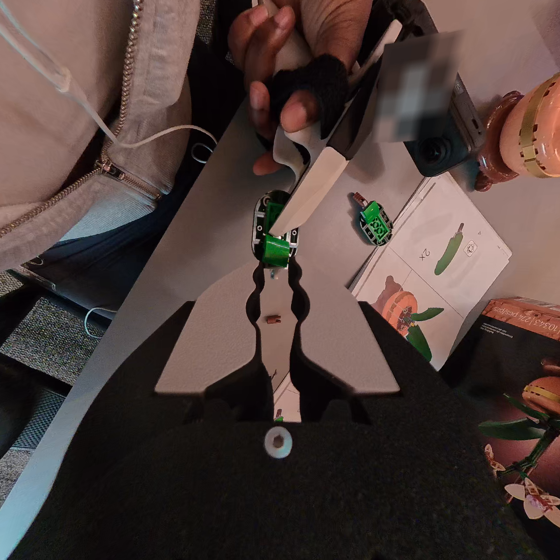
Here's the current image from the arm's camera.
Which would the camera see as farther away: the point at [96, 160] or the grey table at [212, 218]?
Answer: the grey table at [212, 218]
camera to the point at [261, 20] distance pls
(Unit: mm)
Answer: around 132 mm
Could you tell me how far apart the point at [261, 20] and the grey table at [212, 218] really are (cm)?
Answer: around 13 cm
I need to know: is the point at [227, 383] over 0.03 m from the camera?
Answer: yes
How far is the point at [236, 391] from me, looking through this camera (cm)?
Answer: around 7 cm
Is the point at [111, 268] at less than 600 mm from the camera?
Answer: yes
